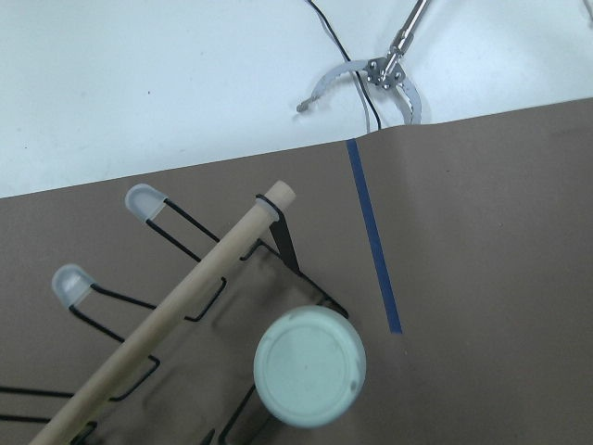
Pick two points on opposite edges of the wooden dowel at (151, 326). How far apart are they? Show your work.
True size ~ 1.3 cm
Edge pixels: (144, 319), (163, 337)
Apparent size = sqrt((163 - 144)**2 + (337 - 319)**2) = 26 px
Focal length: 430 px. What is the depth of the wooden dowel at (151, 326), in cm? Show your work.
Distance = focal length * true size / apparent size = 430 * 1.3 / 26 = 21.5 cm
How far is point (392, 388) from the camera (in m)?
0.346
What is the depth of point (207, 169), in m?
0.424
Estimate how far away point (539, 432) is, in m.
0.329
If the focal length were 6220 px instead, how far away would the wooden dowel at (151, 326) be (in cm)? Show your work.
Distance = focal length * true size / apparent size = 6220 * 1.3 / 26 = 311.0 cm
